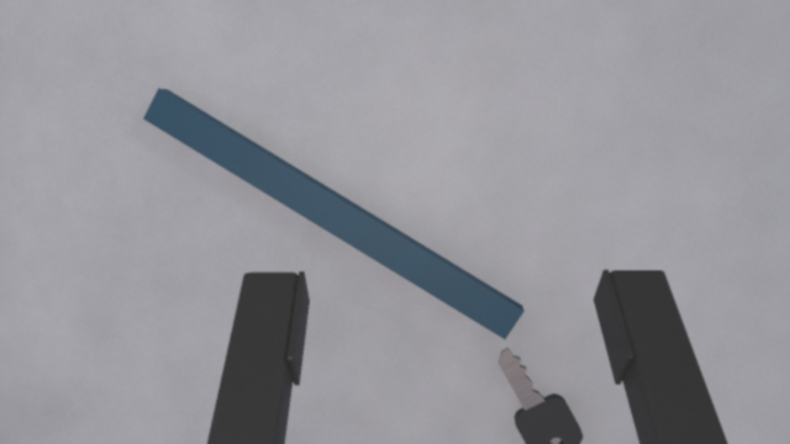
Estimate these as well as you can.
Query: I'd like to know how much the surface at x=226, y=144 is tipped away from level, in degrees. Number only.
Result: 0
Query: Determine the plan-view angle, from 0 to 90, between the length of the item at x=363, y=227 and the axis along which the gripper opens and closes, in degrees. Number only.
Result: 31
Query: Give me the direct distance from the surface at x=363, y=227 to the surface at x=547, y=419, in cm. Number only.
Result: 9
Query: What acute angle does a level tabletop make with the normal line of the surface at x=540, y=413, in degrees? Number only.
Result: 90
